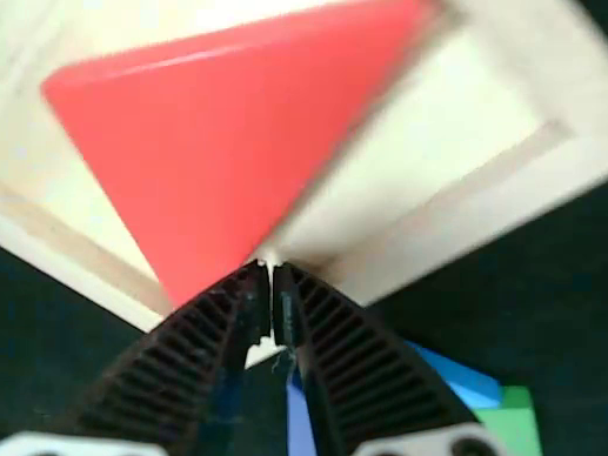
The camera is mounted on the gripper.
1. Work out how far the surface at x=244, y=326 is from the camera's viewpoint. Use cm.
11.5
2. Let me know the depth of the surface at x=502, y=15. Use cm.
8.5
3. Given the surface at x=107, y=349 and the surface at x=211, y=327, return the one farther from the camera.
surface at x=107, y=349
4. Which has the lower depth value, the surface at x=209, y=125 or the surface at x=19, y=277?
surface at x=209, y=125
